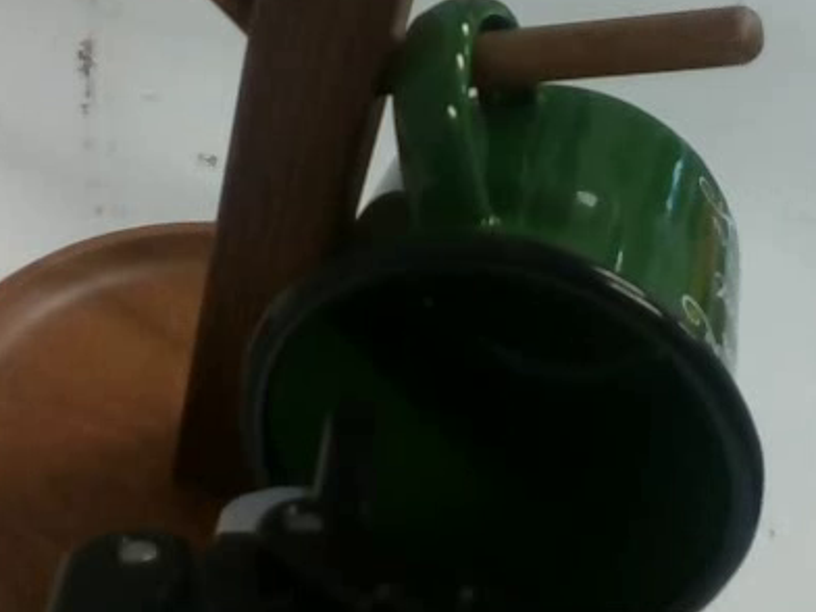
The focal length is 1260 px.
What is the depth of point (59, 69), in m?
0.422
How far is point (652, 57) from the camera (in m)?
0.197
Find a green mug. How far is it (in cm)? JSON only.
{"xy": [585, 429], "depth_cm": 25.5}
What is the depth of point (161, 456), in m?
0.303
